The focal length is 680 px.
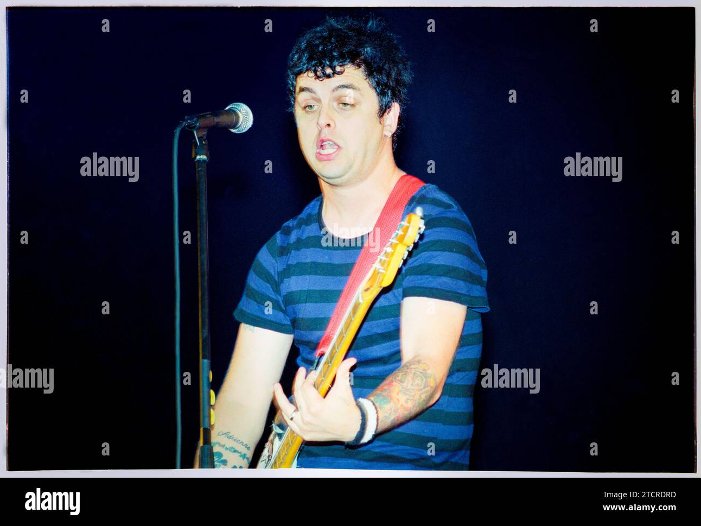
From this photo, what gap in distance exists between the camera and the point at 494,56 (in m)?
2.46

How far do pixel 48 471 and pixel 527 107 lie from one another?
2181 millimetres

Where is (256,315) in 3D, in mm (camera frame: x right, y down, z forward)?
(-333, 186, 2412)

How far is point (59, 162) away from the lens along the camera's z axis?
2.50 metres

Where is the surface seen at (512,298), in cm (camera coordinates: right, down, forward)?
(57, 12, 240)

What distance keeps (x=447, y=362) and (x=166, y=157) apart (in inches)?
49.0

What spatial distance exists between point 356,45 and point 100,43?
943 millimetres

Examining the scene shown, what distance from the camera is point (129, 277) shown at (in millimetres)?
2484

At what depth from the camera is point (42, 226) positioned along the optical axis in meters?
2.50

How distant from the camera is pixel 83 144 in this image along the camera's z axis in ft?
8.21

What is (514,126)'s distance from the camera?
7.98 feet

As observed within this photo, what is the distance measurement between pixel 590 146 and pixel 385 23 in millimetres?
855

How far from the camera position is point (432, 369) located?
7.27ft

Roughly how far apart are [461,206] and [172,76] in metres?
1.15

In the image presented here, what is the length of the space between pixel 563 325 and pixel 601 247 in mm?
308

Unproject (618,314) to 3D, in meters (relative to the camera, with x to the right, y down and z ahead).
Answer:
(0.95, 0.18, 2.41)

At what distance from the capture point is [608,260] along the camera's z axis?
2418 millimetres

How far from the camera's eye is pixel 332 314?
231cm
